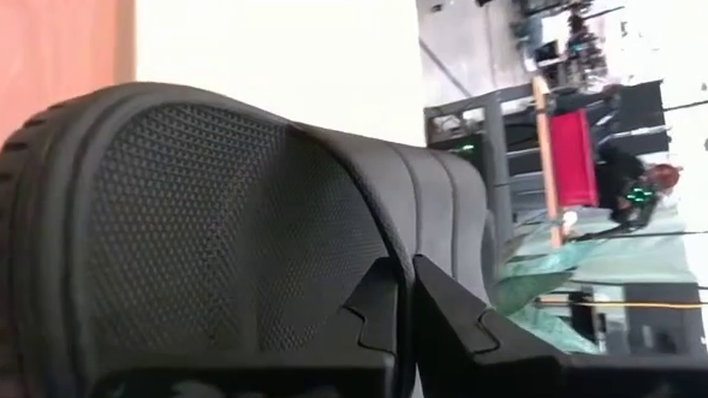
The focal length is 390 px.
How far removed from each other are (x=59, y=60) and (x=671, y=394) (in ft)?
0.927

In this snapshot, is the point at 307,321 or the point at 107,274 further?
the point at 307,321

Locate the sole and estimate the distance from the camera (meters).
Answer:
(337, 249), 0.130 meters

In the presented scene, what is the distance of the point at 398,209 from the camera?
0.436 ft

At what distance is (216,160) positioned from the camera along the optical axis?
9.6 cm

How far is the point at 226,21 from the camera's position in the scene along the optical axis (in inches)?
12.63

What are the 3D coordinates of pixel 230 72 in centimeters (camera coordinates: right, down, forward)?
(-10.0, -10.2, 31.7)

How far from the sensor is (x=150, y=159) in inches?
3.27

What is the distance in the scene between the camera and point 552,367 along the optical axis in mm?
35

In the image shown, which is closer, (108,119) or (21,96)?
(108,119)

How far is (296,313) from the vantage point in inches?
4.67

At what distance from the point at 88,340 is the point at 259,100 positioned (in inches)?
11.53

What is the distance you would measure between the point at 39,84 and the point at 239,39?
0.518 ft

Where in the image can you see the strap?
(445, 186)

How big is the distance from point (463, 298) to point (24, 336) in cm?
7.6

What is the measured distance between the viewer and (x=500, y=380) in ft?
0.151

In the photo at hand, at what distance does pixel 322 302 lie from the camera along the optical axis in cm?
12.6

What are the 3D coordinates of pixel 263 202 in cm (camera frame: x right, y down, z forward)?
(-2.5, 0.1, 10.9)
